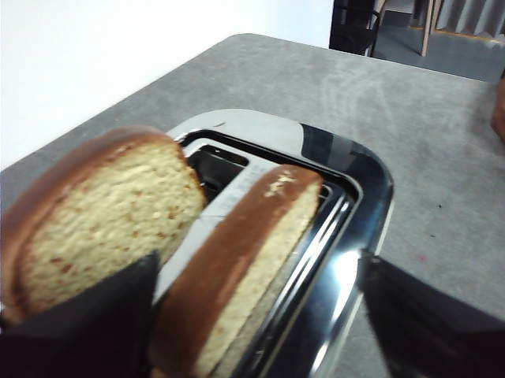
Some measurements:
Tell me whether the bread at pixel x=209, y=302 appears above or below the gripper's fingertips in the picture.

below

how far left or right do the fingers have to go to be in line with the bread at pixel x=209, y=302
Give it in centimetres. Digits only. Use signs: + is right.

-1.5

